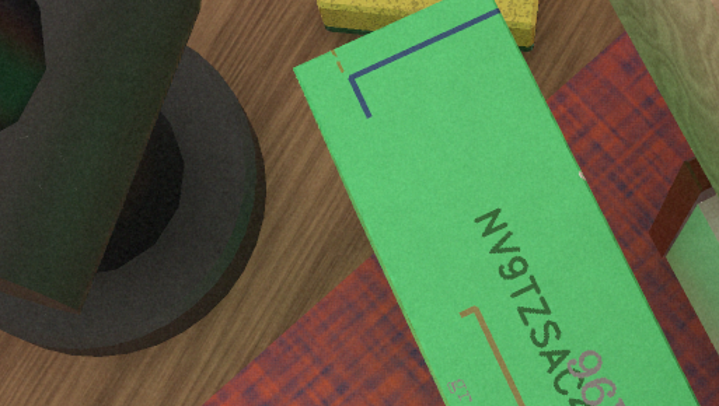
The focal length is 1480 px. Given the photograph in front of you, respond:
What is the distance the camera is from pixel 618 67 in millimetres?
636

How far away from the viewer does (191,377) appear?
24.61 inches

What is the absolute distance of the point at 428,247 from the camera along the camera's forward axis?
0.42 meters

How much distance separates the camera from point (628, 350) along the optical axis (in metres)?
0.41

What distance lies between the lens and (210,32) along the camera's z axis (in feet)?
2.16

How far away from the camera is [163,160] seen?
1.882ft

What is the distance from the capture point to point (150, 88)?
1.606ft

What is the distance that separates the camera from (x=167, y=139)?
58.3cm

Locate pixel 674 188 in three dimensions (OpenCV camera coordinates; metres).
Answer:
(0.113, -0.005, 0.524)

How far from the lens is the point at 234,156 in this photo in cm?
60.8
